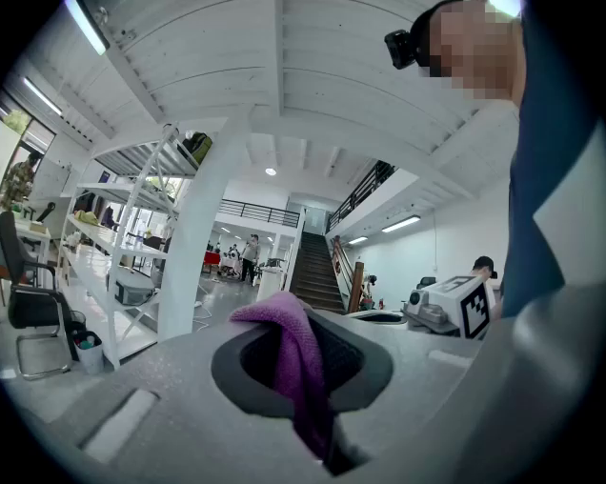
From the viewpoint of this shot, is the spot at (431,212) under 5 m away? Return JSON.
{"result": true}
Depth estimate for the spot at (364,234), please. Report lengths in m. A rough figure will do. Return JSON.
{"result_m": 5.2}
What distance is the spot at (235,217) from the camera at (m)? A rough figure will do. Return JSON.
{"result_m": 6.7}
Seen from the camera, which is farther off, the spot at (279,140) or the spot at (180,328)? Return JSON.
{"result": "spot at (279,140)"}
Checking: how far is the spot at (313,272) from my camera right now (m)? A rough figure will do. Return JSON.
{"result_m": 4.2}
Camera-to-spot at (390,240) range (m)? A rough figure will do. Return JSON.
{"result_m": 4.0}
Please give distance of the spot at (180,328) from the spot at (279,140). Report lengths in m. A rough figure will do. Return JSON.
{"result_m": 6.7}
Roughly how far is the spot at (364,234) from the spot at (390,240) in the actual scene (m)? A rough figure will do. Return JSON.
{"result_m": 1.3}
